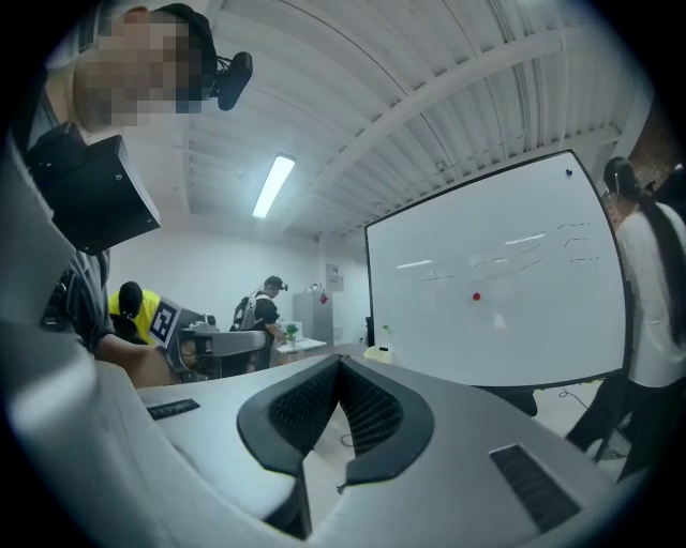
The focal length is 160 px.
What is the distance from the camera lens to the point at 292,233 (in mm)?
3545

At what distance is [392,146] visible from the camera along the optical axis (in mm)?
1692

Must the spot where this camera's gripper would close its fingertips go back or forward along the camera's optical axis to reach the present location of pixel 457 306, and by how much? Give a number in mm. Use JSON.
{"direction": "forward", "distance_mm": 526}

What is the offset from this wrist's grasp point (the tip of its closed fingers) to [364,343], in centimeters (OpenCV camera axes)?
(64.8, 183.9, 402.5)

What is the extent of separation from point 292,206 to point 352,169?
1.34 meters

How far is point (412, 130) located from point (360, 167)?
2.790ft

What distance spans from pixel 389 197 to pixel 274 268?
8.505 ft

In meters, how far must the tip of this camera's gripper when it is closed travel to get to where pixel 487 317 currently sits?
0.76

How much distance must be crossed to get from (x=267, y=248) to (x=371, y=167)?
7.957ft

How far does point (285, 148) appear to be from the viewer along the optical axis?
1.67 meters

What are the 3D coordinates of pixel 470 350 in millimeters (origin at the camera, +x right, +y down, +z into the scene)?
(561, 339, 555)

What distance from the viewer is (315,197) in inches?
95.86

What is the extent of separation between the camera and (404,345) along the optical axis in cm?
78.8

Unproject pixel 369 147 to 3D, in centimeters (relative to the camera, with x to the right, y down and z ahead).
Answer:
(31.6, -141.8, 153.8)

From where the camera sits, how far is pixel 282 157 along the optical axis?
53.44 inches

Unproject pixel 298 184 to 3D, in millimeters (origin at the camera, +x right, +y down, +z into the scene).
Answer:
(-673, -1400, 2330)

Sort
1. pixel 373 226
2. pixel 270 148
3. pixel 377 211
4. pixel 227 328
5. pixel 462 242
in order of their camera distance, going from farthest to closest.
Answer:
pixel 377 211
pixel 227 328
pixel 270 148
pixel 373 226
pixel 462 242

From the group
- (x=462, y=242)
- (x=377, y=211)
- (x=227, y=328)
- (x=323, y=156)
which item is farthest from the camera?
(x=377, y=211)

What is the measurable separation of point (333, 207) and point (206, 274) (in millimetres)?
2627

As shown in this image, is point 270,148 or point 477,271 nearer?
point 477,271

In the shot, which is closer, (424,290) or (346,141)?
(424,290)

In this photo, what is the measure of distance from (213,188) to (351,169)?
224.1 centimetres

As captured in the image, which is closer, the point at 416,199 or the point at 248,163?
the point at 248,163

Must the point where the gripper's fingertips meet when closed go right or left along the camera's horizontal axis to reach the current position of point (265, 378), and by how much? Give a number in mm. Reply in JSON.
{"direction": "left", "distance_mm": 35}

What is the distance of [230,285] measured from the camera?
2.55 metres

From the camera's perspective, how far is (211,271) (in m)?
2.37

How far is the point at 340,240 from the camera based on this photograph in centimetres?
431.3
